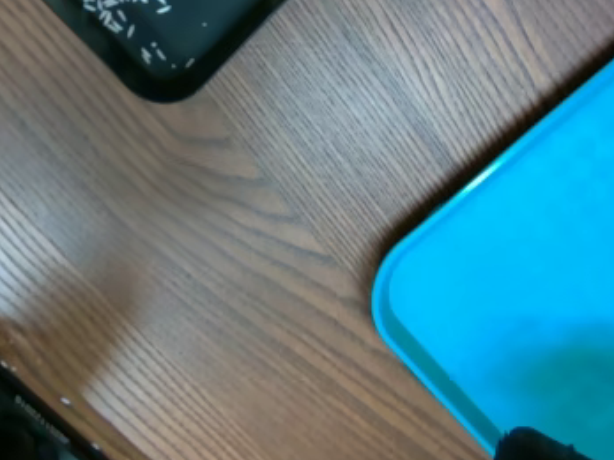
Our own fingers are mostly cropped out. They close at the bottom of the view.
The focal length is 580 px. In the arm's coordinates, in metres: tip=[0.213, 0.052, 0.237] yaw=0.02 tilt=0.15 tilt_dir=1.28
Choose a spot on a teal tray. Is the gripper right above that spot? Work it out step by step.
Teal tray: pixel (613, 246)
Where the gripper would land: (206, 170)
Offset right in the picture: about 0.252 m
Offset up in the picture: about -0.046 m
Picture right, in the arm's axes = (cos(yaw), sin(yaw)) = (cos(0.02), sin(0.02)) = (1.000, 0.020)
Picture up, in the arm's axes = (-sin(yaw), cos(yaw)) = (-0.020, 1.000)
Move = offset right * picture right + offset up * picture up = 0.252 * (1.000, 0.020) + (-0.046) * (-0.020, 1.000) = (0.253, -0.041) m
Target = tip + move = (0.213, 0.052) + (0.253, -0.041) = (0.466, 0.011) m
Distance to move = sqrt(0.253^2 + (-0.041)^2) = 0.256 m
Lined up (within 0.02 m)? 0.256 >= 0.02, so no
